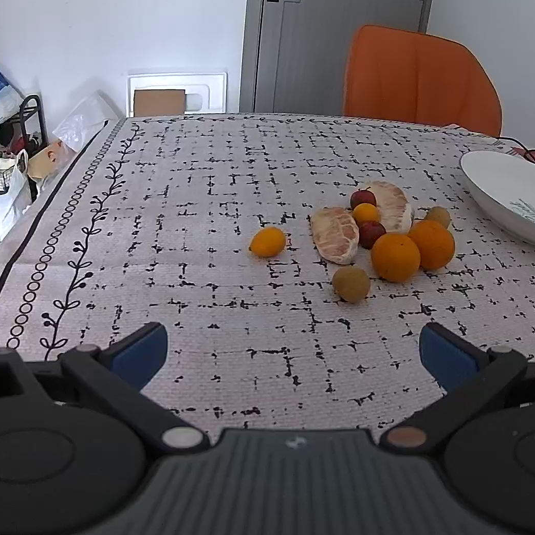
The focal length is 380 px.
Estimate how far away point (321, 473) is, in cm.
5.1
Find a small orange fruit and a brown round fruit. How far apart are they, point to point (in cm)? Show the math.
Small orange fruit: pixel (394, 255), depth ≈ 28.6 cm
Brown round fruit: pixel (351, 282), depth ≈ 26.8 cm
Difference in the image plane ≈ 4.1 cm
Depth difference = 28.6 - 26.8 = 1.8 cm
Straight-line distance = √(difference in the image plane² + depth difference²) = √(4.1² + 1.8²) = 4.5 cm
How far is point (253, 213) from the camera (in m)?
0.348
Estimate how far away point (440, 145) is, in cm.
56.2
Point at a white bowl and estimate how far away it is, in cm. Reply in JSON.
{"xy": [523, 197], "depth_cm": 45.3}
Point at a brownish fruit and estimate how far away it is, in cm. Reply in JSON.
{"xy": [371, 232], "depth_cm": 32.6}
